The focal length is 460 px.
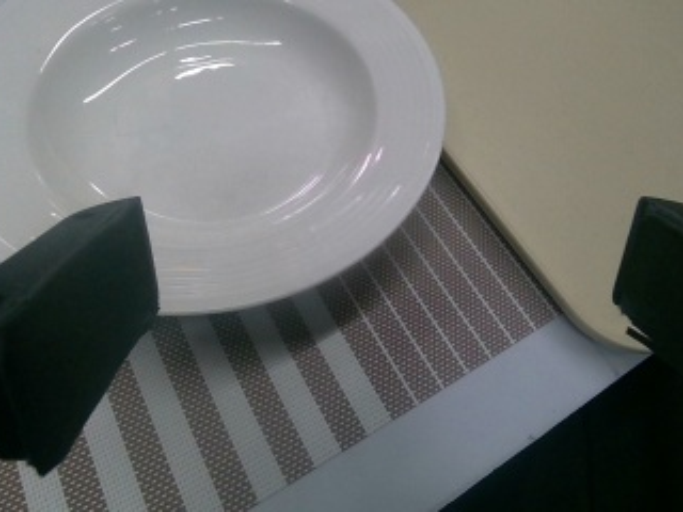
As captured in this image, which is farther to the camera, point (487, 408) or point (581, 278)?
point (581, 278)

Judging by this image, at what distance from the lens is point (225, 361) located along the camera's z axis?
0.186m

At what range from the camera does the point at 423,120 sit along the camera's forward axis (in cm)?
20.8

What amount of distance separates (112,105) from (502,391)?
0.738 ft

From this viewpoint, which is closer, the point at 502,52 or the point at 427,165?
the point at 427,165

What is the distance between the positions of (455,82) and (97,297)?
0.234m

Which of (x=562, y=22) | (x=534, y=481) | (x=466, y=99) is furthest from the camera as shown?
(x=562, y=22)

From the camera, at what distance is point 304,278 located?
17.1 centimetres

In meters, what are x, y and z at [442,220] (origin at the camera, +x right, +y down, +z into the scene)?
(0.049, -0.017, 0.221)

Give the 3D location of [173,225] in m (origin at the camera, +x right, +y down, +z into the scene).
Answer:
(-0.074, -0.014, 0.207)

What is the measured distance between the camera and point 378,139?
0.682 ft

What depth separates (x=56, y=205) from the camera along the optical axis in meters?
0.189

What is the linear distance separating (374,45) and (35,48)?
158 mm

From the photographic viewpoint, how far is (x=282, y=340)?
19.1 cm

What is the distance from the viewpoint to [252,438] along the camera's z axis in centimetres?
17.4

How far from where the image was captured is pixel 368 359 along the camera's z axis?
0.190 meters

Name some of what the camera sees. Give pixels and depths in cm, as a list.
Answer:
- white deep plate (186, 139): 22.7 cm
- bare beige tray (588, 118): 25.1 cm
- striped brown placemat (331, 374): 18.6 cm

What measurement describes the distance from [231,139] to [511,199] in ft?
0.461
